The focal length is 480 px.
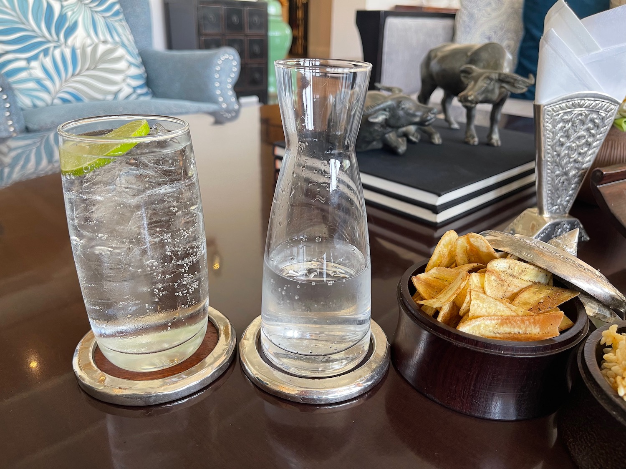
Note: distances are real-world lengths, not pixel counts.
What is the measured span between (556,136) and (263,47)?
9.88 ft

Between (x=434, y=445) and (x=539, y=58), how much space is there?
0.45m

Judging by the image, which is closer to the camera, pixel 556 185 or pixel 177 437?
pixel 177 437

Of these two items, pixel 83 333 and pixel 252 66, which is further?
pixel 252 66

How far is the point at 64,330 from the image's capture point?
0.40 m

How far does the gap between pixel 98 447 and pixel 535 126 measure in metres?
0.54

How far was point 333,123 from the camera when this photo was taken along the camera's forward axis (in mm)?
315

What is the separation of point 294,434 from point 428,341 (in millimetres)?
105

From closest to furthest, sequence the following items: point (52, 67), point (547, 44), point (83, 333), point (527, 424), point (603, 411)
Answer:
point (603, 411), point (527, 424), point (83, 333), point (547, 44), point (52, 67)

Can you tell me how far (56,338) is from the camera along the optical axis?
388 millimetres

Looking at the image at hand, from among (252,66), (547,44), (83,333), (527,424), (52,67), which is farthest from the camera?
(252,66)

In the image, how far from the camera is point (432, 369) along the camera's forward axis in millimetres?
321

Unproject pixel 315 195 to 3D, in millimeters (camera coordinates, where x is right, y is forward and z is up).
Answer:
(2, 335, 27)

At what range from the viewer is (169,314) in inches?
12.9

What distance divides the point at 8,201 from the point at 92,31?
1.55 meters

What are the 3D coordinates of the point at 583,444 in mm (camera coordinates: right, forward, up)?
(157, 276, -122)

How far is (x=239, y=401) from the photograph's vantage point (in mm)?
328

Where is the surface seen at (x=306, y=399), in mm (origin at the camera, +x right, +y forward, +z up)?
(-4, 322, -112)

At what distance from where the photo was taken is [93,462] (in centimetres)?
28

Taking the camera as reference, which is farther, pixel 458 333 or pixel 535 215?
pixel 535 215

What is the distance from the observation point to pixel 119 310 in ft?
1.03

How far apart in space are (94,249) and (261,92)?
3.17 m

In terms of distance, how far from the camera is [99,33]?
6.41 feet
